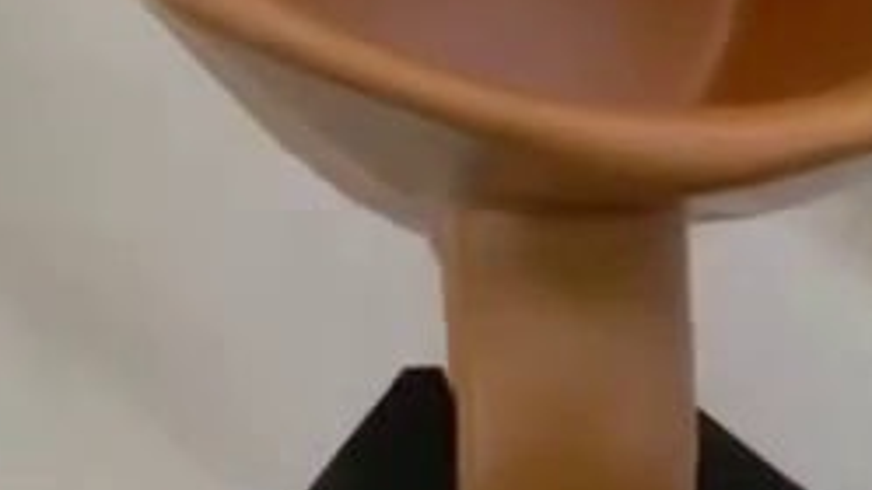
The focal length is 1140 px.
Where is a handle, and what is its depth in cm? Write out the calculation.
Position in the image: (569, 281)
Edges: (461, 452), (695, 439)
Apparent size = √((695 - 461)² + (452 - 439)²) = 234 px
Physical size ≈ 1.5 cm
Distance = focal length · physical size / apparent size = 1140 · 1.5 / 234 = 7.3 cm
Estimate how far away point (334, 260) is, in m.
0.308
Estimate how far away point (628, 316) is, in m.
0.075
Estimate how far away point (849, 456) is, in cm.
26.9
